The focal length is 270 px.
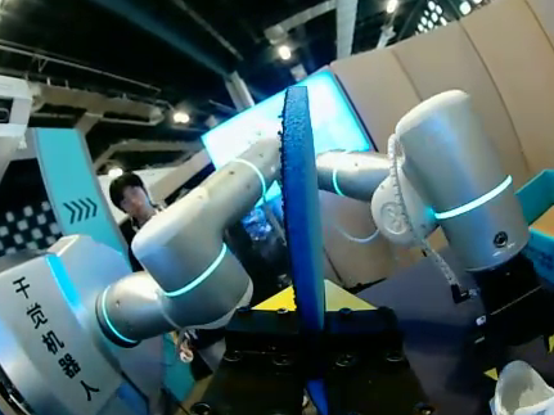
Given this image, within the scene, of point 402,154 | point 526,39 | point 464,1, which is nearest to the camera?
point 402,154

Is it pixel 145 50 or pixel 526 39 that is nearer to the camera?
pixel 526 39

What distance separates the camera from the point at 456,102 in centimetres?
20.7

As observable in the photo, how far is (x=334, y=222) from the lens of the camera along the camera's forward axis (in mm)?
2025

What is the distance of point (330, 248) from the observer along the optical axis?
2.188 meters

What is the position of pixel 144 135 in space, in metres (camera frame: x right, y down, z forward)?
(-3.415, -1.718, 6.128)

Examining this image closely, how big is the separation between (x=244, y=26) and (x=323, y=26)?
6.184ft

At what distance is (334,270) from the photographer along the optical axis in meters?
2.283

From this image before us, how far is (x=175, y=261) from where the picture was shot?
13.01 inches

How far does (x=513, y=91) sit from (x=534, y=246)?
219.7 centimetres

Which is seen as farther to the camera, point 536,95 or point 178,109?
point 178,109

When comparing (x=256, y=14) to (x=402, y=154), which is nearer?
(x=402, y=154)

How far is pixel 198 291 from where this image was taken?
0.341 metres

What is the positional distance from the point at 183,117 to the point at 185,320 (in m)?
6.652

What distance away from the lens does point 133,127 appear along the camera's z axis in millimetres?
5866

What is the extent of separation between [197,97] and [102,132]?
8.469ft

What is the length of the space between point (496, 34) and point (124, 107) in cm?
658.9

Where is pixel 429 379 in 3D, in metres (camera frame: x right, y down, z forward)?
(0.305, 0.382, 0.425)

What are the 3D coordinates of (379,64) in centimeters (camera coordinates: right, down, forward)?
(79.9, -113.9, 183.2)

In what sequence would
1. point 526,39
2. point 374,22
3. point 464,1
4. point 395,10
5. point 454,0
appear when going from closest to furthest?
1. point 526,39
2. point 464,1
3. point 454,0
4. point 395,10
5. point 374,22

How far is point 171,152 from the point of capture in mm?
6631

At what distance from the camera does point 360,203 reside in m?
1.909

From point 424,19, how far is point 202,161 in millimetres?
5812
